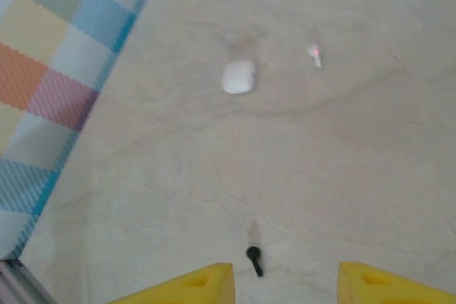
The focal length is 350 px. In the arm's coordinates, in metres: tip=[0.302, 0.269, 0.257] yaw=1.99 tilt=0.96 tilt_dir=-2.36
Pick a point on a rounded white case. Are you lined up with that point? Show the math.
Rounded white case: at (237, 78)
Going straight down, the gripper lands at: (417, 294)
Error right in the image ≈ -0.172 m
Error up in the image ≈ 0.260 m
Image right, in the arm's axes = (cos(yaw), sin(yaw)) = (cos(1.99), sin(1.99)) = (-0.407, 0.913)
Image up, in the arm's axes = (-sin(yaw), cos(yaw)) = (-0.913, -0.407)
Move = error right · image right + error up · image up = -0.172 · (-0.407, 0.913) + 0.260 · (-0.913, -0.407) = (-0.167, -0.263) m
Goal = tip + move = (0.302, 0.269) + (-0.167, -0.263) = (0.135, 0.006) m
Length of the move = √((-0.167)² + (-0.263)²) = 0.312 m
Lined up (within 0.02 m)? 0.312 ≥ 0.02, so no
